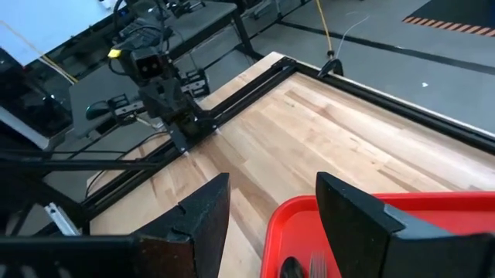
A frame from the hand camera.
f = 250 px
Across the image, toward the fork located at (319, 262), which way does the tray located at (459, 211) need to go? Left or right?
Left
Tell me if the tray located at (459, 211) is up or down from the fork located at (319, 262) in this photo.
Up
